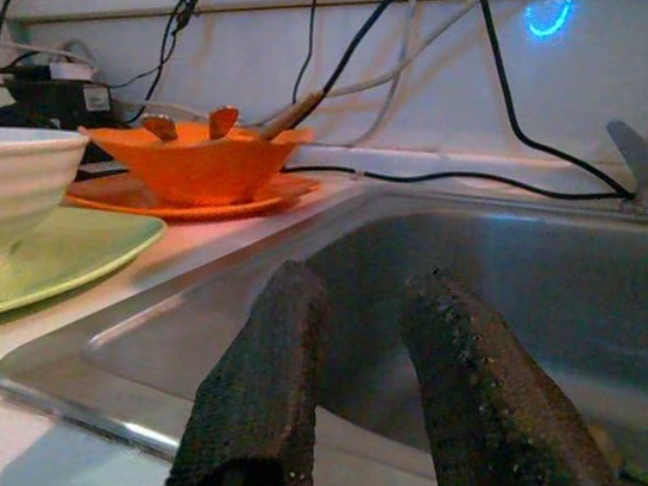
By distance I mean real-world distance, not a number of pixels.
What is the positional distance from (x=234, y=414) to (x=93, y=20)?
812mm

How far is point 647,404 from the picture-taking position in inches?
16.73

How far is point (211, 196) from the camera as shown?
41.5 centimetres

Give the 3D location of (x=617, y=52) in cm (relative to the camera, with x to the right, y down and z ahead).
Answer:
(28.4, -18.4, 45.5)

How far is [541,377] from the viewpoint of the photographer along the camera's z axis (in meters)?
0.066

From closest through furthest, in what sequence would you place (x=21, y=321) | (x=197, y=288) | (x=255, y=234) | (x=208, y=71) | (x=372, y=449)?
(x=372, y=449)
(x=21, y=321)
(x=197, y=288)
(x=255, y=234)
(x=208, y=71)

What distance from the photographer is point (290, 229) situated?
372mm

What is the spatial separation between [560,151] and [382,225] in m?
0.195

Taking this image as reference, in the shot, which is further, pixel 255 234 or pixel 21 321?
pixel 255 234

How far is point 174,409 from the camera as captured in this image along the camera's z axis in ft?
0.501

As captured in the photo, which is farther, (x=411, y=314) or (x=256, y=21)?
(x=256, y=21)

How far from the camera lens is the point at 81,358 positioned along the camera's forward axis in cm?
18.1

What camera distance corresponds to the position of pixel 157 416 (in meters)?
0.149

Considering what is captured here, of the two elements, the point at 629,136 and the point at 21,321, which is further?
the point at 629,136

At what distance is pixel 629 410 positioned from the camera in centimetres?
42.7

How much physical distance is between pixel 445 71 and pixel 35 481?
1.672 feet

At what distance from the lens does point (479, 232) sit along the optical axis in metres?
0.455

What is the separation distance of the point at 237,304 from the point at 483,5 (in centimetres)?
36.0

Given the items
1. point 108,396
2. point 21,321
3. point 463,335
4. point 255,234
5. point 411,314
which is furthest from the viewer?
point 255,234

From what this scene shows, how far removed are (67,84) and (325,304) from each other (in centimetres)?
69.0

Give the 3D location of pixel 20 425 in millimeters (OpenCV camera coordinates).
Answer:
(-94, 57, 149)

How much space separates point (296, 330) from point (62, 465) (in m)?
0.102

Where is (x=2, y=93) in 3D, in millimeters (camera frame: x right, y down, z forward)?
(-419, -195, 635)
